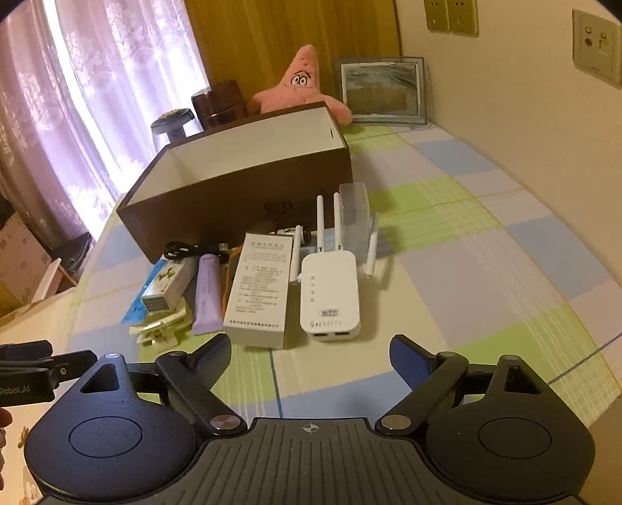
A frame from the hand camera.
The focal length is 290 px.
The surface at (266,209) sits 0.382 m from the camera.
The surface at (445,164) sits 0.481 m from the camera.
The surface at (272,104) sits 0.565 m from the camera.
